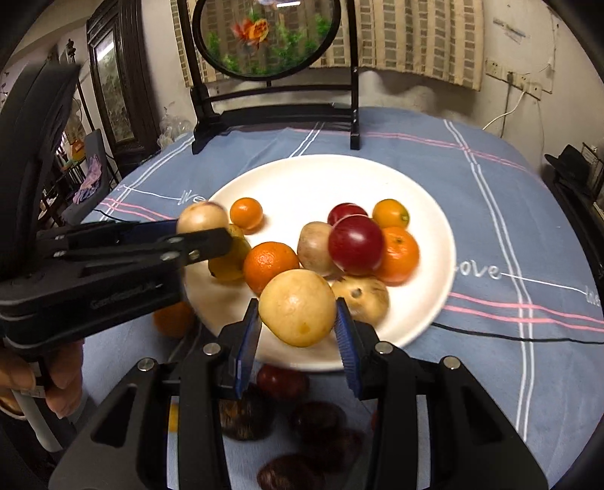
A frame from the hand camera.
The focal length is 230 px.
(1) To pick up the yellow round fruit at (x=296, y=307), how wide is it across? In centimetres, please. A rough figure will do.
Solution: 4cm.
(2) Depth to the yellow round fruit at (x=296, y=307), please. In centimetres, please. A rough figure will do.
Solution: 10cm.
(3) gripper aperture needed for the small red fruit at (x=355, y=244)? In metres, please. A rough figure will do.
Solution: 0.04m.
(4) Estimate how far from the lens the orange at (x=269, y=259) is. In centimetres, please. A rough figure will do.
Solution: 17cm.
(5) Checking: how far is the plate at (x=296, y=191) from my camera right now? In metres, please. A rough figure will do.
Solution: 0.28m.
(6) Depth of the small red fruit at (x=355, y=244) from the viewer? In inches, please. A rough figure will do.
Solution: 6in.
